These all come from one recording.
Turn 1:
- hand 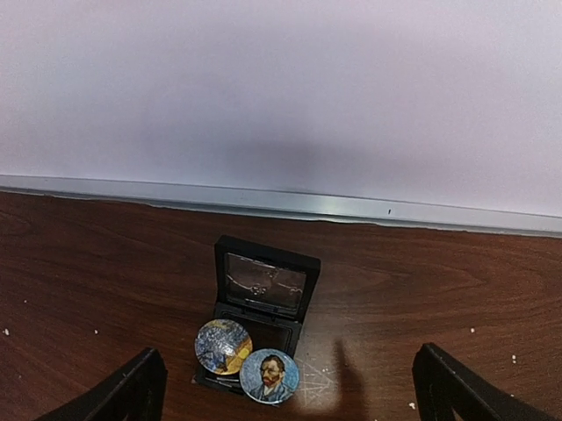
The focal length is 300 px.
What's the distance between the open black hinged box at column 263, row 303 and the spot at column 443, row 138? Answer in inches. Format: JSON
{"result_in": 7.8}
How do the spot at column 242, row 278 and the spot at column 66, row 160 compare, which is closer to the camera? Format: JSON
{"result": "spot at column 242, row 278"}
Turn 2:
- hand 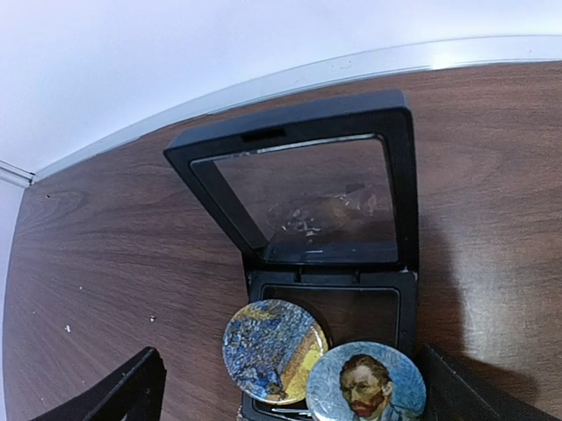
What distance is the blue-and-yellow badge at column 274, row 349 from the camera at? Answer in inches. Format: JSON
{"result_in": 4.1}
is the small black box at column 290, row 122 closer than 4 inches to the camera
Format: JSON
{"result": true}
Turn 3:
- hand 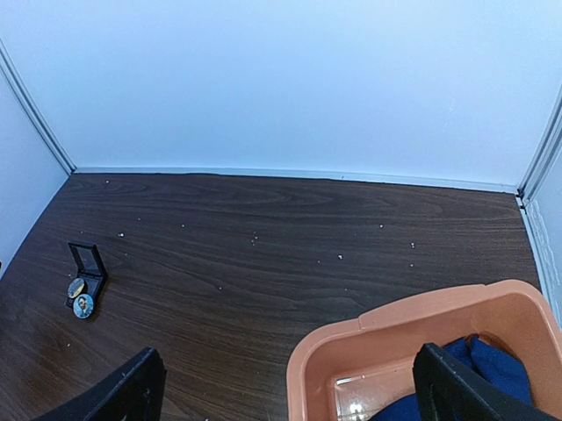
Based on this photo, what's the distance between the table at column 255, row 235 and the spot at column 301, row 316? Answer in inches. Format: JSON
{"result_in": 6.2}
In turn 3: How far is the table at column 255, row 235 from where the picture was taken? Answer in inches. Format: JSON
{"result_in": 18.8}
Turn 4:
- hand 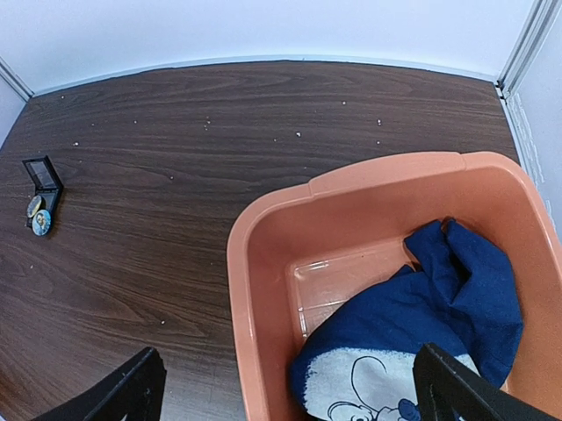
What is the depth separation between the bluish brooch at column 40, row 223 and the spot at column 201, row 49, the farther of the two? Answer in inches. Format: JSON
{"result_in": 4.4}
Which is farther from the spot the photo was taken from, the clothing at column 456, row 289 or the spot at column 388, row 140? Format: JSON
{"result": "spot at column 388, row 140"}
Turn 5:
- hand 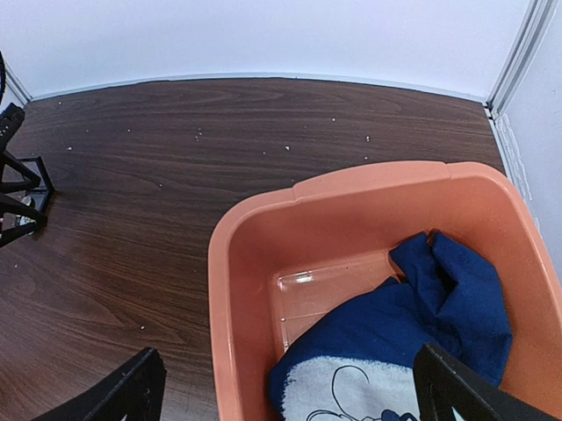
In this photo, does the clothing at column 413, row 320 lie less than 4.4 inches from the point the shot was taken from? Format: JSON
{"result": false}
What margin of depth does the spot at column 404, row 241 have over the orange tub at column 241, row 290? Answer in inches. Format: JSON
{"result_in": 3.0}
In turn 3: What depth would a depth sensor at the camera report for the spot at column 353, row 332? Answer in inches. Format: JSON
{"result_in": 9.8}
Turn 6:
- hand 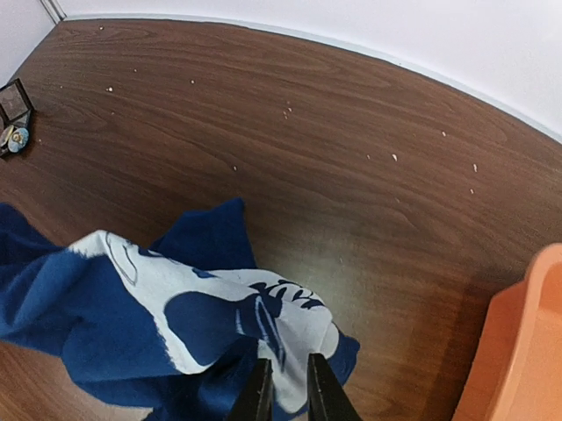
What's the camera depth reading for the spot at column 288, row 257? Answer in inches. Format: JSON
{"result_in": 11.3}
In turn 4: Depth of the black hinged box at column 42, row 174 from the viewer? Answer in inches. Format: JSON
{"result_in": 15.2}
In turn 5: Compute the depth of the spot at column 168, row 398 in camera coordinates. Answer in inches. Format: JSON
{"result_in": 9.9}
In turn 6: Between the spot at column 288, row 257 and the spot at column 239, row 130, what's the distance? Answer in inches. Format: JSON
{"result_in": 6.3}
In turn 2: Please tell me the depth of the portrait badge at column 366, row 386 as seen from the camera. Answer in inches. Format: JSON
{"result_in": 3.2}
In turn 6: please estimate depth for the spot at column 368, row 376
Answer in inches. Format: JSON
{"result_in": 9.7}
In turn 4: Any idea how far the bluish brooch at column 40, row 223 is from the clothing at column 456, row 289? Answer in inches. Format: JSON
{"result_in": 22.7}
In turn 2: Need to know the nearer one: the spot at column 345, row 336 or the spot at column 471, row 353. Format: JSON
{"result": "spot at column 471, row 353"}
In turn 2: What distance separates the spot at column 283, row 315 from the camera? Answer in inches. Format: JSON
{"result_in": 4.3}
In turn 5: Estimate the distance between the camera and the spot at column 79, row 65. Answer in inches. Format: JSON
{"result_in": 20.3}
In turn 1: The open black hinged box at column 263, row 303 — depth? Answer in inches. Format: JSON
{"result_in": 8.7}
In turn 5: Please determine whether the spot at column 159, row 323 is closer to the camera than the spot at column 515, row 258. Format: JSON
{"result": false}
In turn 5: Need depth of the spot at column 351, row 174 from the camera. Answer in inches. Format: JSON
{"result_in": 9.4}
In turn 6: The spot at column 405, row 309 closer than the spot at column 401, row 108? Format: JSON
{"result": true}
